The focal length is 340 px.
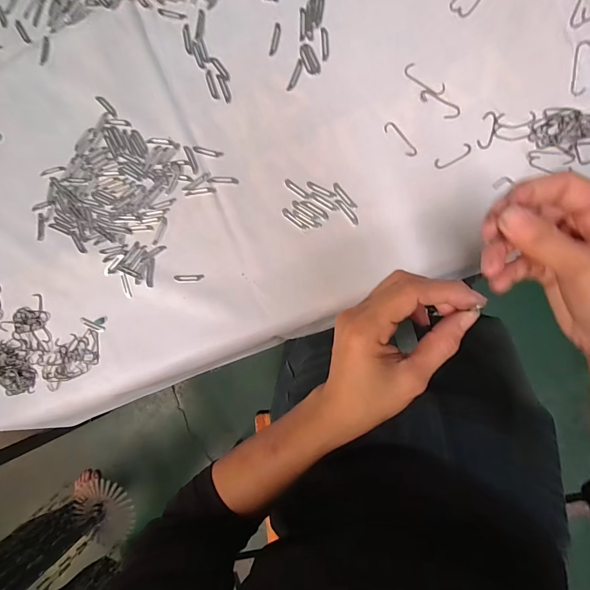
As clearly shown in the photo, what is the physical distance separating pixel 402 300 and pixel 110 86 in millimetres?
412

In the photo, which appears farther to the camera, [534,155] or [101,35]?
[101,35]

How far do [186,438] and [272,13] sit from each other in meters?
1.280

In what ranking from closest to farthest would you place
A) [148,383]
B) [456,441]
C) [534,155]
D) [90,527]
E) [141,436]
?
[534,155] < [456,441] < [148,383] < [90,527] < [141,436]

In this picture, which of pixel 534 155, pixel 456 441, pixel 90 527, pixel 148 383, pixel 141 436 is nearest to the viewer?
pixel 534 155

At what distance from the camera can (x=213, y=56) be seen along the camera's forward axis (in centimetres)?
38.1

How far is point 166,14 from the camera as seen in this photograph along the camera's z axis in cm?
38.6

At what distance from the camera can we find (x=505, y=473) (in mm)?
369

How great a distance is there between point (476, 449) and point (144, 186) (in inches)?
18.83

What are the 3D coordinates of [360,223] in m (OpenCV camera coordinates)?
(0.066, -0.072, 0.360)

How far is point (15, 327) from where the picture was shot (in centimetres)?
42.8

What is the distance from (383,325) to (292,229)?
0.646 feet

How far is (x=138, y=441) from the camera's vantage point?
4.056 ft

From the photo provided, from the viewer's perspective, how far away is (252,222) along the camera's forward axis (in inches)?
14.92

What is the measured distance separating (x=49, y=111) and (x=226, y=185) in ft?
0.758

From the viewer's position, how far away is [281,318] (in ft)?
1.200

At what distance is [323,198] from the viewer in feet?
1.200

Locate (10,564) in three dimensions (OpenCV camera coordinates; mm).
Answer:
(-623, 592, 701)

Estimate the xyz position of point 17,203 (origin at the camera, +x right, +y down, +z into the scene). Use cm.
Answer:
(-33.9, -10.9, 41.8)

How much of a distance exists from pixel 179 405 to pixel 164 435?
13.2 cm

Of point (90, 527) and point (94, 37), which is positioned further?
point (90, 527)

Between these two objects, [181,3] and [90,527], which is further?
[90,527]

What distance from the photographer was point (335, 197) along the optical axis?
1.193 ft
